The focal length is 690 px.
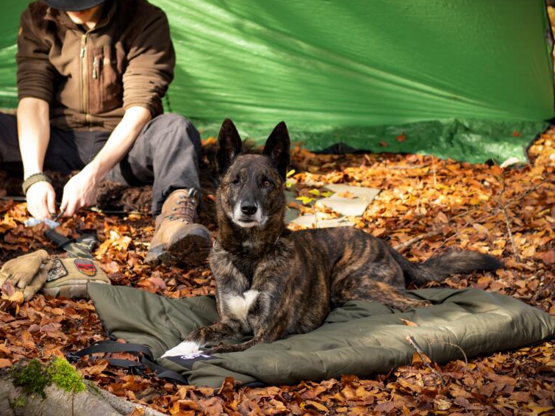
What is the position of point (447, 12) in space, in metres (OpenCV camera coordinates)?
(1.72, -1.97, 6.98)

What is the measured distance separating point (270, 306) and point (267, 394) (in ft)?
2.44

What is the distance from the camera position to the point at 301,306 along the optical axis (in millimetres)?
4028

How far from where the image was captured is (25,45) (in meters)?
5.59

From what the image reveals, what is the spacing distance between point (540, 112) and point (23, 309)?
6054 mm

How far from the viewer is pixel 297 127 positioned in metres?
7.68

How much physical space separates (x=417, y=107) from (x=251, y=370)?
5079 millimetres

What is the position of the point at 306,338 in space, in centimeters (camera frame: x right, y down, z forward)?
(15, 70, 367)

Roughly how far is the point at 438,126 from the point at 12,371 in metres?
5.84

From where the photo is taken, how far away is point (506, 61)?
290 inches

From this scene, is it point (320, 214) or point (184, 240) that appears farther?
point (320, 214)

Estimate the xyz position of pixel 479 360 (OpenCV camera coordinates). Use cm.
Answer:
(108, 82, 367)

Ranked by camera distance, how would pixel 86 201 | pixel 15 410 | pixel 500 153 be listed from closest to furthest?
pixel 15 410 < pixel 86 201 < pixel 500 153

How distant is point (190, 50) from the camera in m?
7.37

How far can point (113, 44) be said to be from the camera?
5.53m

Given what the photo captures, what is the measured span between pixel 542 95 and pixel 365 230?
3.38m

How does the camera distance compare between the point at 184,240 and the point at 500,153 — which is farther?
the point at 500,153

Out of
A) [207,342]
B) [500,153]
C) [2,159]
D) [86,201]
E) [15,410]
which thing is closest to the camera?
[15,410]

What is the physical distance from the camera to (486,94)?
7.54 m

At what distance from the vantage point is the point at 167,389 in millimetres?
3137

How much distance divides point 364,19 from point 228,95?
5.59 feet

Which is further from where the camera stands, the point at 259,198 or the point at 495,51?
the point at 495,51

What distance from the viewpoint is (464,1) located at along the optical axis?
692cm
